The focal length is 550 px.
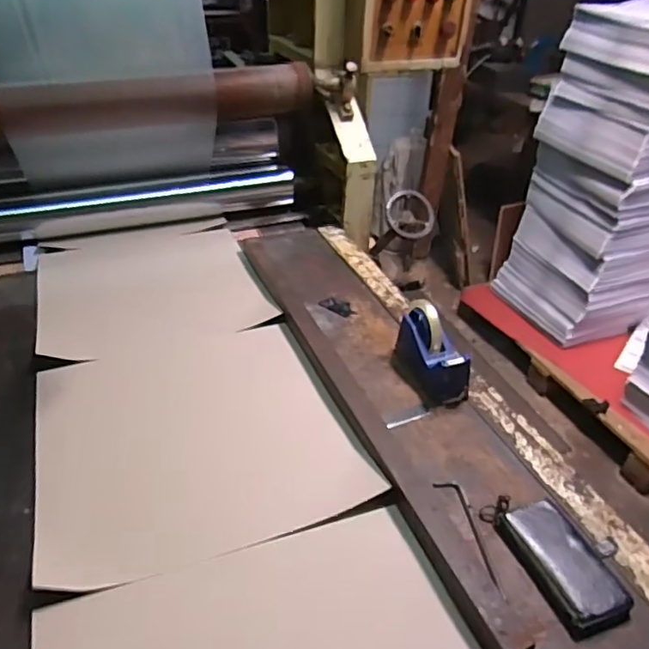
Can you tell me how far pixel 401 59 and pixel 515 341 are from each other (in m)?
1.299

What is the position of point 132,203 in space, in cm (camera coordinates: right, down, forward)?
(-47.7, -29.9, 137.8)

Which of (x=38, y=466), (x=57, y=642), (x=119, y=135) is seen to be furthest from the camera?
(x=119, y=135)

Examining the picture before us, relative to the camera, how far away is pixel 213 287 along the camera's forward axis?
1.200m

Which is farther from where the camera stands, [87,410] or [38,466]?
[87,410]

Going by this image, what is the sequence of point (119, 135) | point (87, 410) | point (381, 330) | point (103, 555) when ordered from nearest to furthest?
point (103, 555)
point (87, 410)
point (381, 330)
point (119, 135)

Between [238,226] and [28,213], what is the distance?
49.5cm

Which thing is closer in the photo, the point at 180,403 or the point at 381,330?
the point at 180,403

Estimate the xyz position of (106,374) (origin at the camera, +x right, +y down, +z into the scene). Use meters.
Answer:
(-0.384, 0.089, 0.960)

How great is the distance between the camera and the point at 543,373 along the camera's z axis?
2.125m

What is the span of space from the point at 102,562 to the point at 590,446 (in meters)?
1.720

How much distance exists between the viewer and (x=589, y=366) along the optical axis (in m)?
2.149

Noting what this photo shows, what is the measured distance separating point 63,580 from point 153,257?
804 mm

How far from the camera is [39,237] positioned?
1.303 metres

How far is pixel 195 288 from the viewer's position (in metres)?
1.197

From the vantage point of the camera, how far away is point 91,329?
1050mm

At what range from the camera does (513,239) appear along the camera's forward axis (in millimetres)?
2453

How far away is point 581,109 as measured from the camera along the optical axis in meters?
1.970

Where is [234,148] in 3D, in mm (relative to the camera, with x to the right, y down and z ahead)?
(-236, -458, 1468)

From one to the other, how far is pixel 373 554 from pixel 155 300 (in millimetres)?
708

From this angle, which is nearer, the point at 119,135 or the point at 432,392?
the point at 432,392

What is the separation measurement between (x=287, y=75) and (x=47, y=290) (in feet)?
2.293

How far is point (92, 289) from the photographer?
3.793ft
